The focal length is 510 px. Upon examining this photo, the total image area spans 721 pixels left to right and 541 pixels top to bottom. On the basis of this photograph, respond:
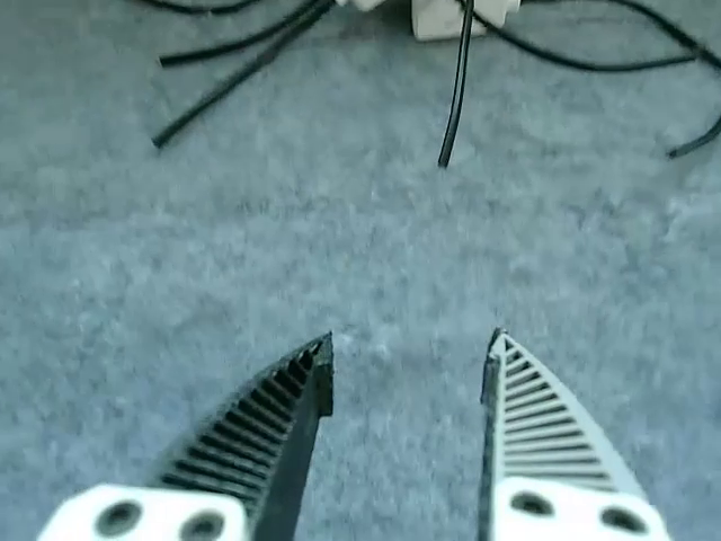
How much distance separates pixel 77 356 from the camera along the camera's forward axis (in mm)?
198

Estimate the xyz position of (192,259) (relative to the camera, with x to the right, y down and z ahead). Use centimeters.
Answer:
(-7.1, -0.5, 21.5)

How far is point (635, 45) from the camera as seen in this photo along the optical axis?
26.5 cm

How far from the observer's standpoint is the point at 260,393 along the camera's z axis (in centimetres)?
10.4

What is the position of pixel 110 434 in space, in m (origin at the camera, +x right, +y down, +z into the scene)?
(-0.091, 0.059, 0.186)

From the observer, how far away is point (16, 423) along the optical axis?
0.618 feet

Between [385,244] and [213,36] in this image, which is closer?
[385,244]

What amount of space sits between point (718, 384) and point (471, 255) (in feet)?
0.329

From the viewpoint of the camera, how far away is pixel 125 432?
18.6 centimetres

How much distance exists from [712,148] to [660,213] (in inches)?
1.90

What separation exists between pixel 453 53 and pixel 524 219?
106mm

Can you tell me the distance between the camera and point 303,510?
0.173 metres

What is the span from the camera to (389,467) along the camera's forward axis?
17.7 cm

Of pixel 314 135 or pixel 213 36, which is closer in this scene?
pixel 314 135

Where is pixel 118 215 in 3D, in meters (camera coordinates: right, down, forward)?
(-0.107, -0.024, 0.227)

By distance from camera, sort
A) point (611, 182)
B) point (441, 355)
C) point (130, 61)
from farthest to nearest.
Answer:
point (130, 61)
point (611, 182)
point (441, 355)

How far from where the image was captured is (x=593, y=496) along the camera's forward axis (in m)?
0.075

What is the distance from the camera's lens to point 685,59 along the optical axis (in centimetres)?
25.9

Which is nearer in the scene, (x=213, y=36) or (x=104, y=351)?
(x=104, y=351)

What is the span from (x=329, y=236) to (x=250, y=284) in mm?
39

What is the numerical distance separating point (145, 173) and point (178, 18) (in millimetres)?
109

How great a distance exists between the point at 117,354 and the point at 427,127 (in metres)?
0.168

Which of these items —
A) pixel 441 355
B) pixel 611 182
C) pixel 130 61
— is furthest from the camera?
pixel 130 61
